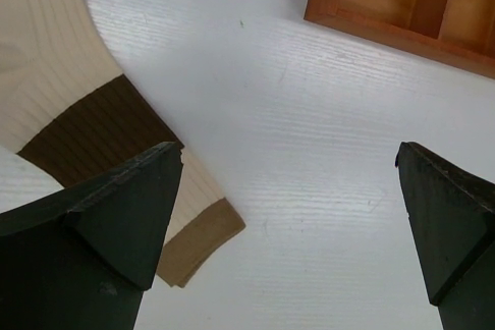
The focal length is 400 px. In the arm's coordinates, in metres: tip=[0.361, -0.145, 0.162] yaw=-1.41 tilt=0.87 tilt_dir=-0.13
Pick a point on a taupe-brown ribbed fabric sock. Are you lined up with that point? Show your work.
Taupe-brown ribbed fabric sock: at (55, 100)
Going straight down, the gripper lands at: (230, 115)
Offset right in the picture ≈ -0.110 m
Offset up in the picture ≈ 0.014 m
Picture right, in the arm's axes = (cos(yaw), sin(yaw)) = (cos(-1.41), sin(-1.41)) = (0.160, -0.987)
Picture up, in the arm's axes = (-sin(yaw), cos(yaw)) = (0.987, 0.160)
Move = offset right · picture right + offset up · picture up = -0.110 · (0.160, -0.987) + 0.014 · (0.987, 0.160) = (-0.004, 0.111) m
New position = tip + move = (0.361, -0.145) + (-0.004, 0.111) = (0.357, -0.034) m
Distance to move = √((-0.004)² + 0.111²) = 0.111 m
Lined up (within 0.02 m)? 0.111 ≥ 0.02, so no
